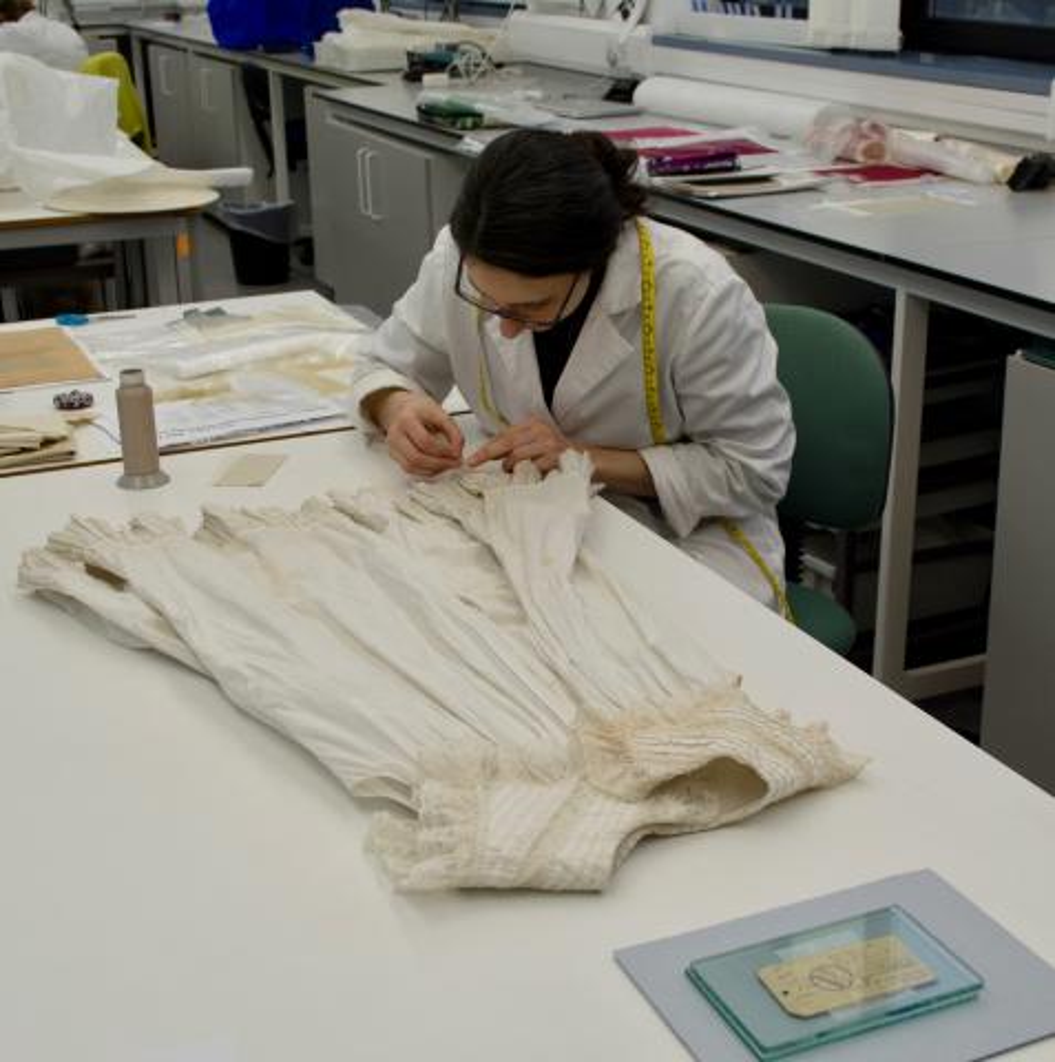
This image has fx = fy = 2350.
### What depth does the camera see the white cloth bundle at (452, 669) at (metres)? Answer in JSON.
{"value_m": 2.105}

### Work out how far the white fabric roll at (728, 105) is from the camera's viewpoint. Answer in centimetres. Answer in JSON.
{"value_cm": 453.5}

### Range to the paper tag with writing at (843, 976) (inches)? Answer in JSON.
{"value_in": 70.7}

